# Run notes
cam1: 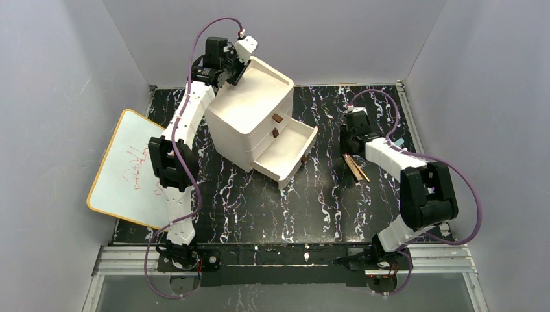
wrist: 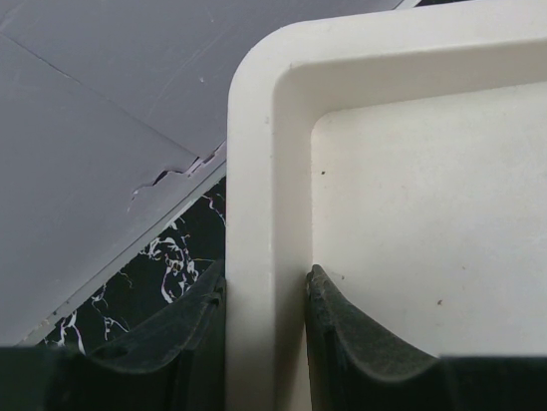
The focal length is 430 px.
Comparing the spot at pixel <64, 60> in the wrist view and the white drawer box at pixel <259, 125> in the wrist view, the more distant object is the spot at pixel <64, 60> in the wrist view.
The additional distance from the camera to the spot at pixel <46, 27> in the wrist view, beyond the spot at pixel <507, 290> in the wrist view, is 0.138 m.
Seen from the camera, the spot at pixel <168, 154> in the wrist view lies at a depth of 0.417 m.
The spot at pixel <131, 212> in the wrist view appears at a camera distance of 0.450 m.
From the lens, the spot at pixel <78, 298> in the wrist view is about 0.494 m away.
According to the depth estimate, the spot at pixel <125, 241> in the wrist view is 0.471 m from the camera.
